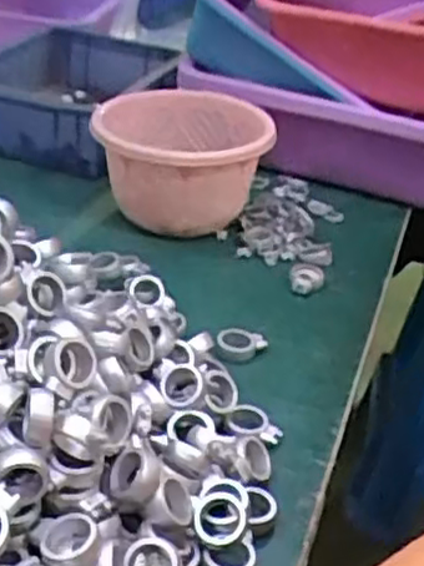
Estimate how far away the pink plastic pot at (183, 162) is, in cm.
64.8
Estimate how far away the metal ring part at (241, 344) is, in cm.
53.7
